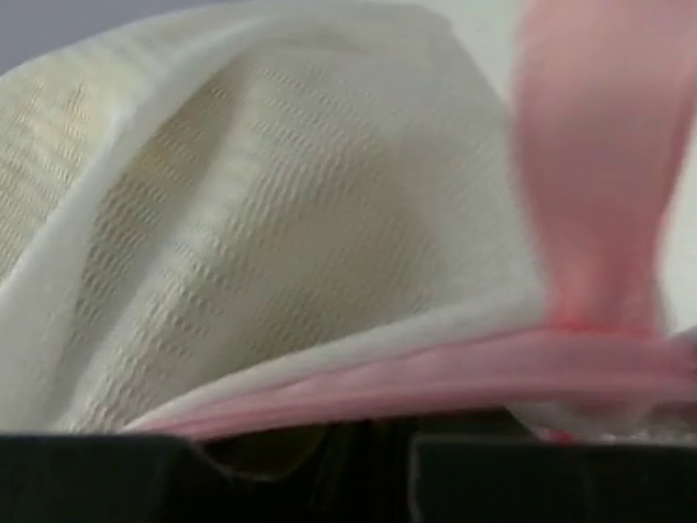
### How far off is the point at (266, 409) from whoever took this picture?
About 89 millimeters

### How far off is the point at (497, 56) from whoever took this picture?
About 456 millimeters

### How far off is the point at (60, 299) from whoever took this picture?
About 103 millimeters

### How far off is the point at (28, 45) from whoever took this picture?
About 636 millimeters

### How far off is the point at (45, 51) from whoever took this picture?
About 642 millimeters

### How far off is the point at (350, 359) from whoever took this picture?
About 108 millimeters

